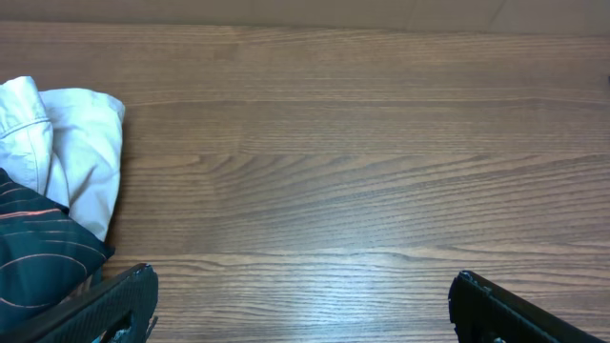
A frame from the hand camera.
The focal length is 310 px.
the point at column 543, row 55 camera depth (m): 0.518
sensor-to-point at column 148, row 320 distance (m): 0.092
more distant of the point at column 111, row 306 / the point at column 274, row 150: point at column 274, row 150
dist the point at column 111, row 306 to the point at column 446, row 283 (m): 0.327
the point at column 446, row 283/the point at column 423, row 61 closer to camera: point at column 446, row 283
